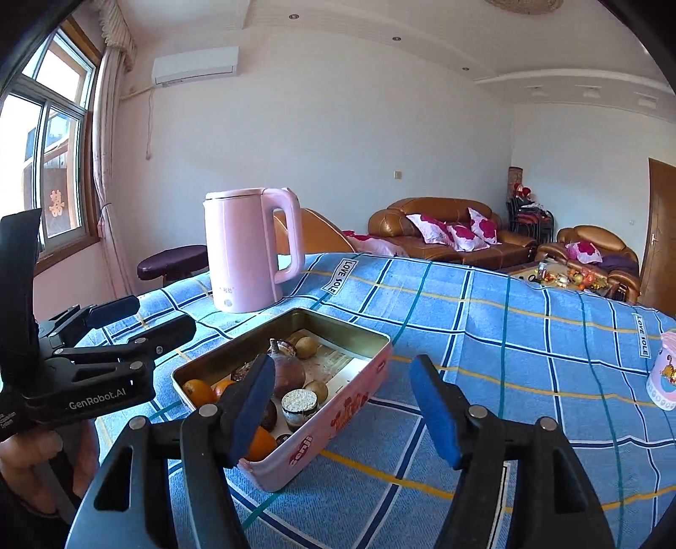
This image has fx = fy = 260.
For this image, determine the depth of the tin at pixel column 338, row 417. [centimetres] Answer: Roughly 20.6 cm from the viewpoint.
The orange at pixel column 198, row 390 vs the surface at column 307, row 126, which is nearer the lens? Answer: I'd say the orange at pixel column 198, row 390.
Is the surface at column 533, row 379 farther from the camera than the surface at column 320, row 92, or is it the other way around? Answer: The surface at column 320, row 92, by depth.
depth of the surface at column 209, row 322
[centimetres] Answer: 39.8 cm or so.
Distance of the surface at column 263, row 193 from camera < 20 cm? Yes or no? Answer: No
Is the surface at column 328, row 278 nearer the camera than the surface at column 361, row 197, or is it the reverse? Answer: The surface at column 328, row 278.
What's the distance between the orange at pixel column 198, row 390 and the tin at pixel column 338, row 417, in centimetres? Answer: ~13.6 cm
